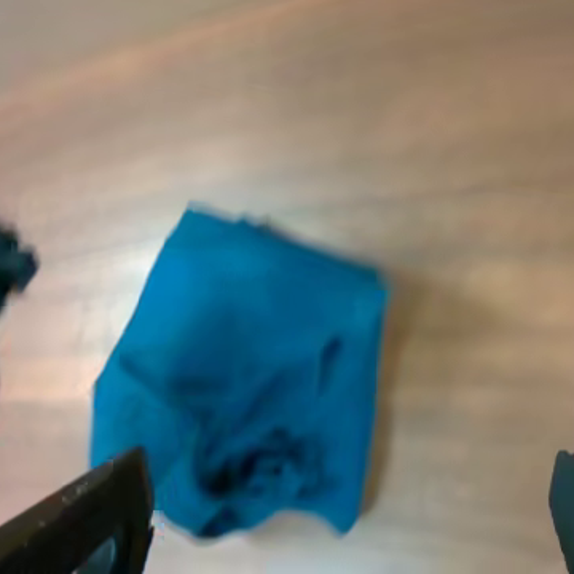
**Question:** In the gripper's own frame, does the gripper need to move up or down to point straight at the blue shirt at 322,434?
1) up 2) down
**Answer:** 2

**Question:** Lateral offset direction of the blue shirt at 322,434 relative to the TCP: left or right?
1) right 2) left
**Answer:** 2

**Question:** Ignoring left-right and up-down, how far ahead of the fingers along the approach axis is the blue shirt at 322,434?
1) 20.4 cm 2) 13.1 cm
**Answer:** 1

